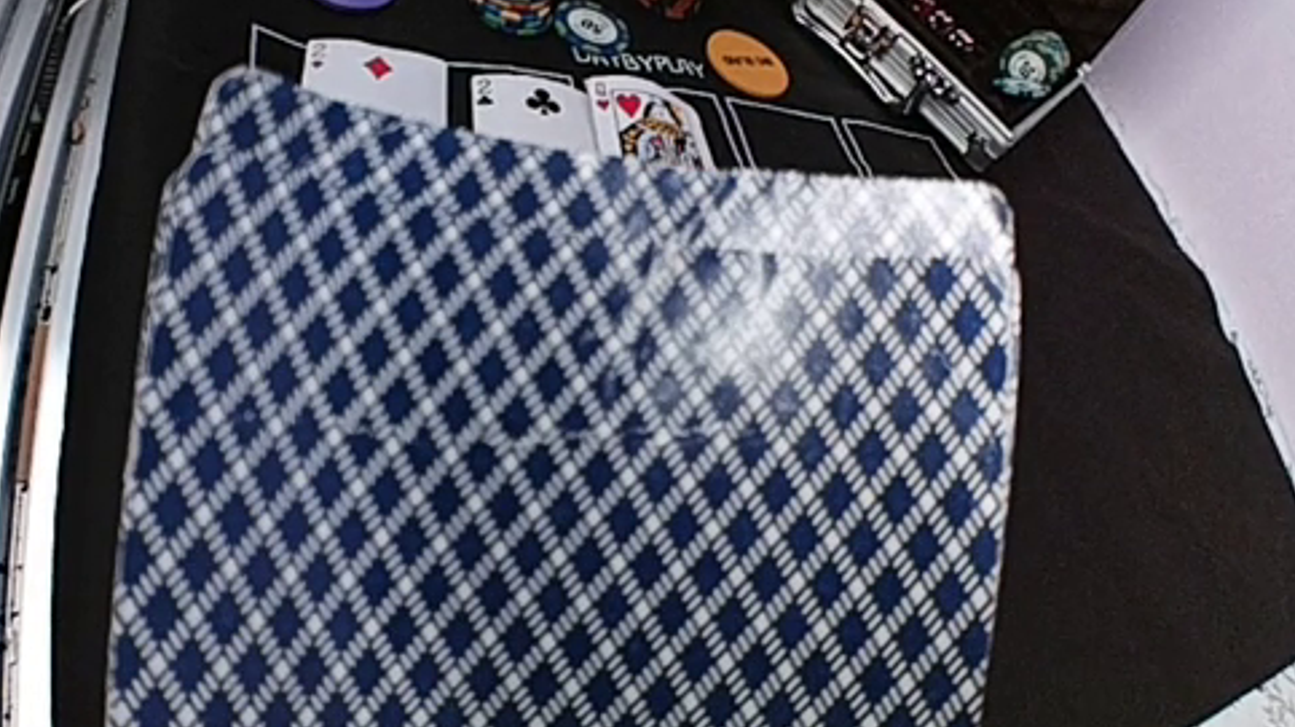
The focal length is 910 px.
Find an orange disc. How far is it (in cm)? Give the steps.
Position in the image: (741, 57)
Opposite edges: (711, 41), (785, 90)
Size in the image = √((785 − 711)² + (90 − 41)²) = 89 px
True size ≈ 4.7 cm
Distance = focal length × true size ÷ size in the image = 910 × 4.7 ÷ 89 = 48.1 cm
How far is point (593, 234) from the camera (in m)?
0.060
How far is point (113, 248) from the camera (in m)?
0.265
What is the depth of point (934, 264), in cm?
6.1
